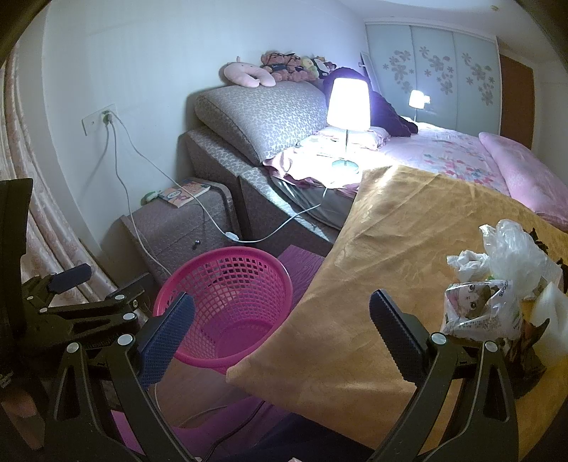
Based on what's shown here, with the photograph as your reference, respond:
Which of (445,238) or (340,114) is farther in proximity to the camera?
(340,114)

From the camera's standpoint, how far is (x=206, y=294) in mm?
372

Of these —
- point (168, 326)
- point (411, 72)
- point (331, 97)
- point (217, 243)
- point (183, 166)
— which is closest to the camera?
point (168, 326)

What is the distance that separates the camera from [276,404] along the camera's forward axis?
0.137 meters

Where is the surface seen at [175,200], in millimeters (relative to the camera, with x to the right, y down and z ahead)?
(-481, -148, 888)

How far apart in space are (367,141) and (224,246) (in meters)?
0.892

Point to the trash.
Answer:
[497,291]

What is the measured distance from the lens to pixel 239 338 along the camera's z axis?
1.337 feet

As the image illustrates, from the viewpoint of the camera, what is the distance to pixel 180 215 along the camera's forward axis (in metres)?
0.794

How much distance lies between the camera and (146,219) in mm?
787

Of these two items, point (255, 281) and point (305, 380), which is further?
point (255, 281)

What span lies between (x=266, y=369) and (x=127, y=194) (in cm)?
100.8

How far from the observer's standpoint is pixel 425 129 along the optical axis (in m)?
1.485

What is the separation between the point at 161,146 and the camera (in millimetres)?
928

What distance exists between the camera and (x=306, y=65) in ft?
4.483

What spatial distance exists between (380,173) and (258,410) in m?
0.491

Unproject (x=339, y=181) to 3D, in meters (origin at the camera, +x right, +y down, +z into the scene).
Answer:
(0.210, -0.192, 0.771)

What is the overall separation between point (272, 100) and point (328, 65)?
3.715 feet
